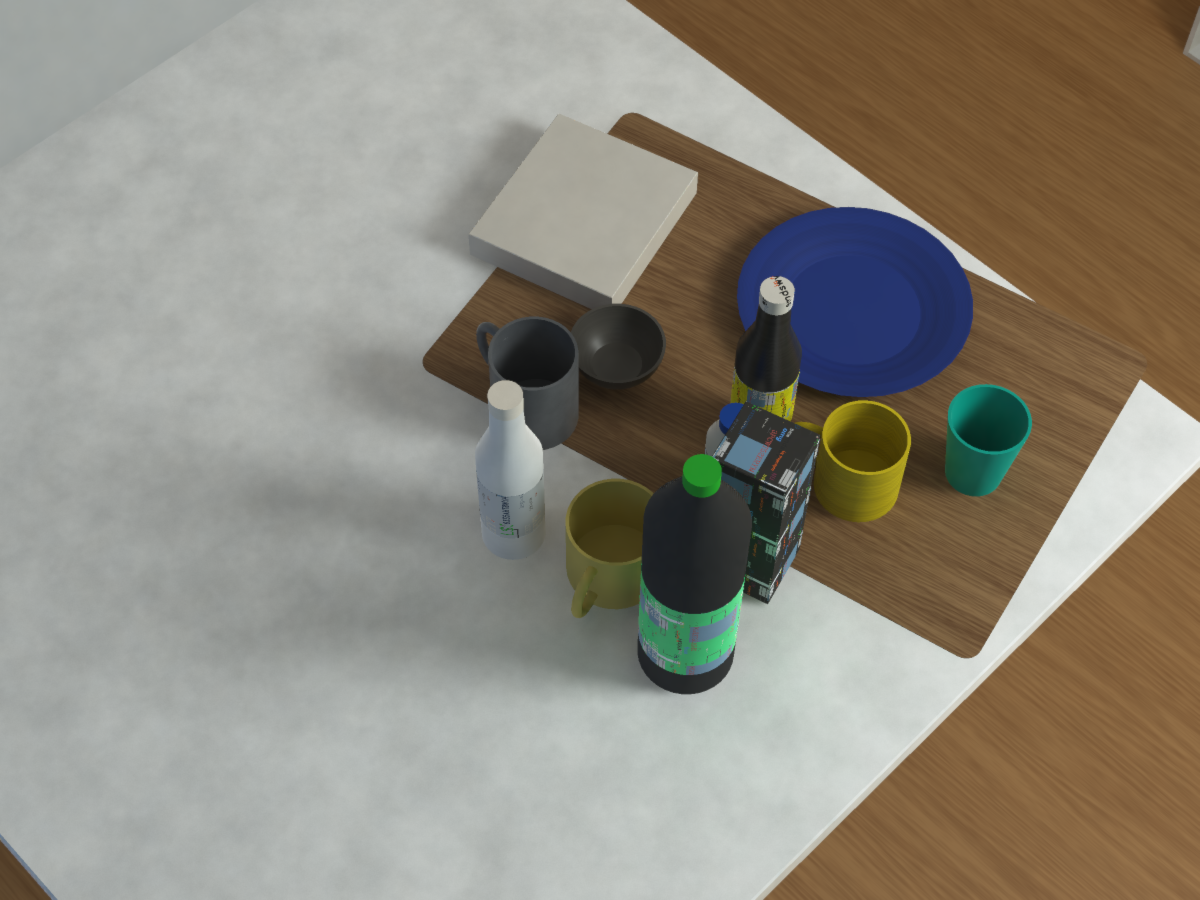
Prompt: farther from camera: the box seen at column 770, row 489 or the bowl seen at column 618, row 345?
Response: bowl

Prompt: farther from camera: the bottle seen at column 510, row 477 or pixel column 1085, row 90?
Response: pixel column 1085, row 90

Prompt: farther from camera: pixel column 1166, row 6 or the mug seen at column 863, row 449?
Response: pixel column 1166, row 6

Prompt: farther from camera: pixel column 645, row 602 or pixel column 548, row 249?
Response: pixel column 548, row 249

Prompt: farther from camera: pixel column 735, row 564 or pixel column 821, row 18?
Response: pixel column 821, row 18

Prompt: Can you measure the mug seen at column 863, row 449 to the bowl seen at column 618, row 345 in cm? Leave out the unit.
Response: 27

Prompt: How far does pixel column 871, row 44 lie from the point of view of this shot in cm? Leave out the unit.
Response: 347

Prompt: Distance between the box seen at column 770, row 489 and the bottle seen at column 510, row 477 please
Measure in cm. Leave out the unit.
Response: 23

